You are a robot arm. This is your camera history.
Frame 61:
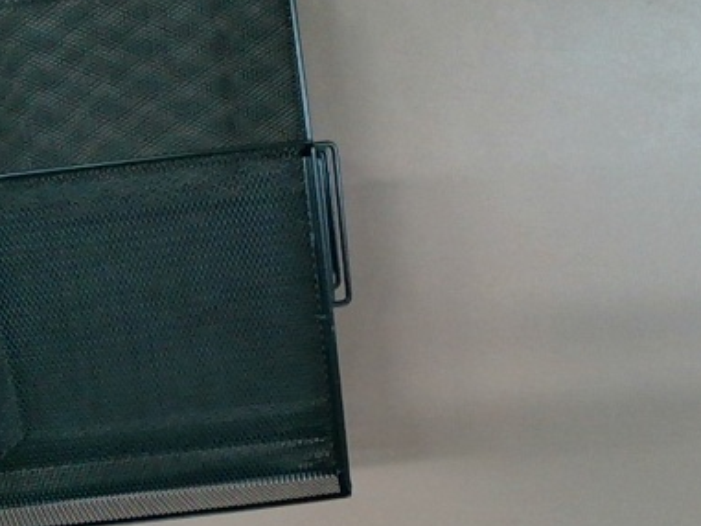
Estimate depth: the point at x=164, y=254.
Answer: About 501 millimetres.
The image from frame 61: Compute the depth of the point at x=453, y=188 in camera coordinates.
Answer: About 533 millimetres.
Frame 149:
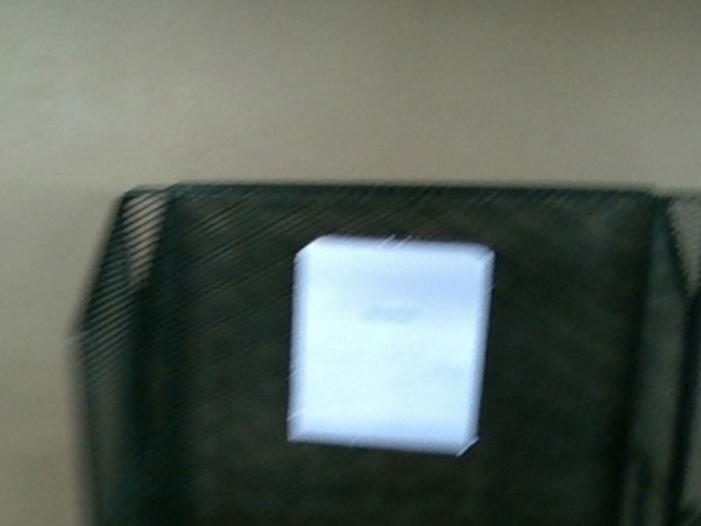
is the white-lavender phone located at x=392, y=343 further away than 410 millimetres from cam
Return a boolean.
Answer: False
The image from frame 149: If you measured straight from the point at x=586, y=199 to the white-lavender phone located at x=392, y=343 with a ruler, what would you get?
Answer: About 137 millimetres.
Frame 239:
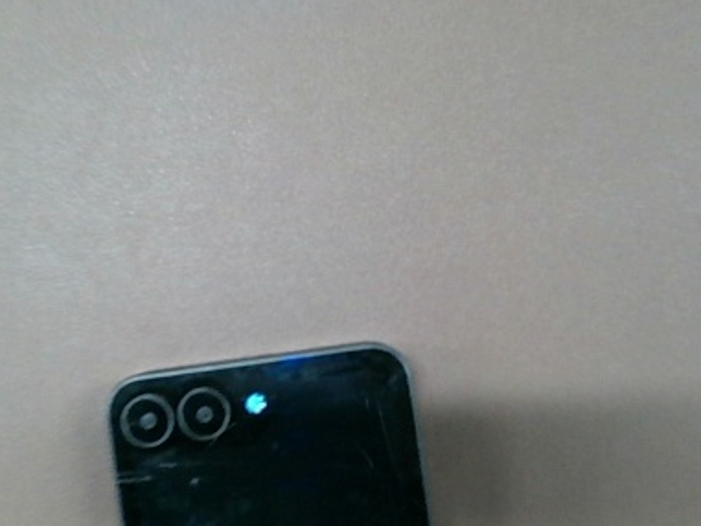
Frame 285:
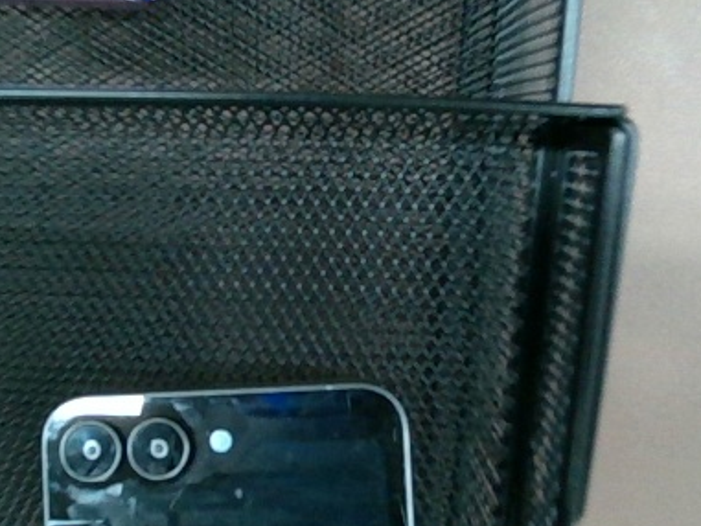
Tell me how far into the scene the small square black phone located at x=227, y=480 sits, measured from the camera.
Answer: About 140 millimetres.
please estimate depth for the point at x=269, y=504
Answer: About 140 millimetres.
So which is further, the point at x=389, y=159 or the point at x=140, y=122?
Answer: The point at x=389, y=159.
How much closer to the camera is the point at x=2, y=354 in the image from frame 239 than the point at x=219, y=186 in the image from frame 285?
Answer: 87 millimetres.
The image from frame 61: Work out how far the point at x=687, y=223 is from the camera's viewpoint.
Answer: About 551 millimetres.
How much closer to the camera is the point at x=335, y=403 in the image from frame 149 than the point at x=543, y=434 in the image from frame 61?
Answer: 267 millimetres.
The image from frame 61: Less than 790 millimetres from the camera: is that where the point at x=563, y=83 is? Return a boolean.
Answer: True
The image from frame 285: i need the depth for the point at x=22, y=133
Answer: About 250 millimetres.
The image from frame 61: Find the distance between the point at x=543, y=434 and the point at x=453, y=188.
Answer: About 205 millimetres.
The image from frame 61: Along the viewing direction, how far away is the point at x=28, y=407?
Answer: About 510 millimetres.
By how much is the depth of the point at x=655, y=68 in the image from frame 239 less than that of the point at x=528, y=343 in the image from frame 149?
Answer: 183 millimetres.
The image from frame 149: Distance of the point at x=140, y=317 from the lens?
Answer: About 311 millimetres.
